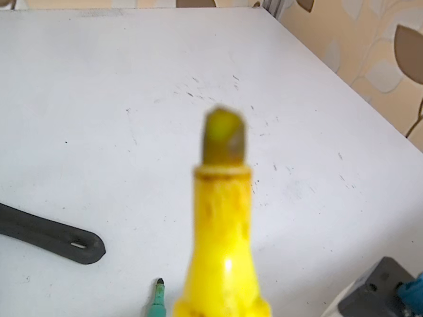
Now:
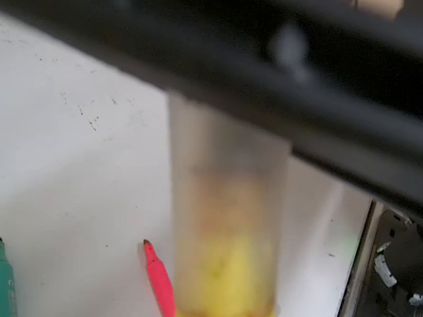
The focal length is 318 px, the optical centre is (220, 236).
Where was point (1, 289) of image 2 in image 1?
out of view
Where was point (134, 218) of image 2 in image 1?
[273, 293]
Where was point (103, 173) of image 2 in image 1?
[254, 239]
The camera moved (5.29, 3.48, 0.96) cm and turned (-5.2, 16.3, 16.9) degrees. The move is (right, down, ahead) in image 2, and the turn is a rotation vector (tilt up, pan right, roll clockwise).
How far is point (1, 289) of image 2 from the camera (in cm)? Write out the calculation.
Match in image 1: out of view, so can't triangulate
Depth ≈ 21.5 cm
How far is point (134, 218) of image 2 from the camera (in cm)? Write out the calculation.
Match in image 1: (273, 293)
Lens distortion: small
Without the rotation = (273, 293) rotated by (5.2, -16.3, -16.9) degrees = (193, 259)
Parallax in x = 193 − 134 = 59 px
Pixels from centre = 193 − 220 = -27 px
Depth = (focal length × move right − pixels from centre × move ahead) / parallax = (318 × 5.29 − (-27) × 0.96) / 59 = (1682.22 − (-25.92)) / 59 = 1708.14 / 59 = 29.0 cm
